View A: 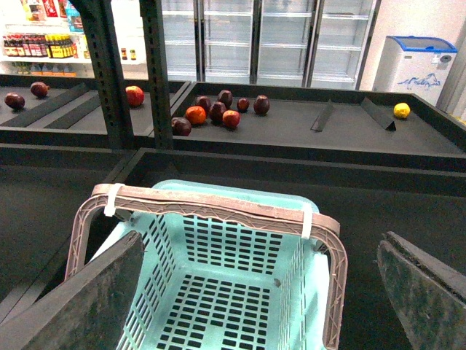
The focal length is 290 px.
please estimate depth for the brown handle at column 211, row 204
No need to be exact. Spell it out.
thirty centimetres

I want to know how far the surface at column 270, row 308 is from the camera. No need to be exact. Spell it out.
fifty-three centimetres

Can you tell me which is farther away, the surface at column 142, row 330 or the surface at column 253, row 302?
the surface at column 253, row 302

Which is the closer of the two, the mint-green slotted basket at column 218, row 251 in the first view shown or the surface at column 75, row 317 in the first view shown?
the surface at column 75, row 317 in the first view shown

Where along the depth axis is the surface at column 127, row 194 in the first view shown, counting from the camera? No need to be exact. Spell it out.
thirty-one centimetres

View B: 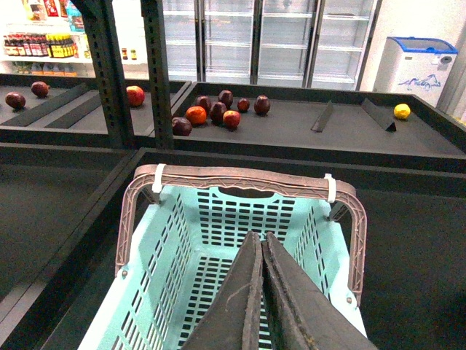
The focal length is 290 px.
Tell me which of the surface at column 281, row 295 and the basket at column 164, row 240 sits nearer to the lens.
the surface at column 281, row 295

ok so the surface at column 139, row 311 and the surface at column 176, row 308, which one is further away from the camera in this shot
the surface at column 176, row 308

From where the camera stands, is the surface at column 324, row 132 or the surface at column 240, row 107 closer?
the surface at column 324, row 132

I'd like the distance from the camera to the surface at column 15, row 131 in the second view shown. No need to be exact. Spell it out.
one hundred two centimetres

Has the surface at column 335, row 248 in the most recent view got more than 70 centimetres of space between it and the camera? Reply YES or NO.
NO

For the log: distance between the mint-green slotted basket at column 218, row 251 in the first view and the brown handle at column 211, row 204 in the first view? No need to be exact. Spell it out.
thirty centimetres

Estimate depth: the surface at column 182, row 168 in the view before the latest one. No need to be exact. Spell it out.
ninety centimetres

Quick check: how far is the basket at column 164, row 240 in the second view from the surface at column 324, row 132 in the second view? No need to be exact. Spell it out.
ninety-eight centimetres

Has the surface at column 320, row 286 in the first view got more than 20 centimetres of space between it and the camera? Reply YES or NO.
YES

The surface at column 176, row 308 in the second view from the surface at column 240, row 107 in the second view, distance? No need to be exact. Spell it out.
one hundred eleven centimetres

